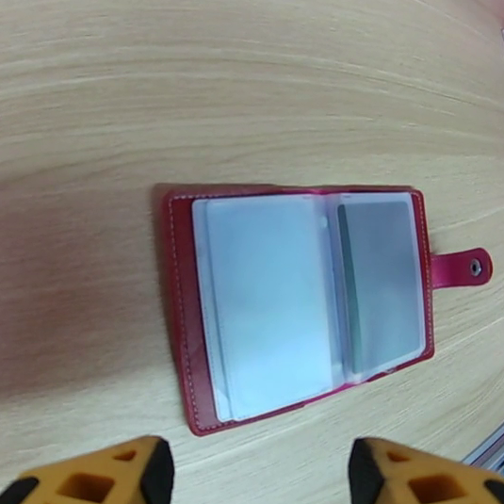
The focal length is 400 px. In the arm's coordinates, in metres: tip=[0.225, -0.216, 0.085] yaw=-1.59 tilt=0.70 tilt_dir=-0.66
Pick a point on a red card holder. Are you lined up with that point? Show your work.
Red card holder: pixel (298, 296)
Spot straight below the gripper: (175, 386)
Offset right in the image ≈ 0.054 m
Offset up in the image ≈ 0.038 m
Image right, in the arm's axes = (cos(yaw), sin(yaw)) = (cos(-1.59), sin(-1.59)) = (-0.019, -1.000)
Image up, in the arm's axes = (-sin(yaw), cos(yaw)) = (1.000, -0.019)
Move = offset right × image right + offset up × image up = 0.054 × (-0.019, -1.000) + 0.038 × (1.000, -0.019) = (0.037, -0.055) m
Target = tip + move = (0.225, -0.216) + (0.037, -0.055) = (0.262, -0.271) m
Distance to move = √(0.037² + (-0.055)²) = 0.066 m
Lined up (within 0.02 m)? 0.066 ≥ 0.02, so no
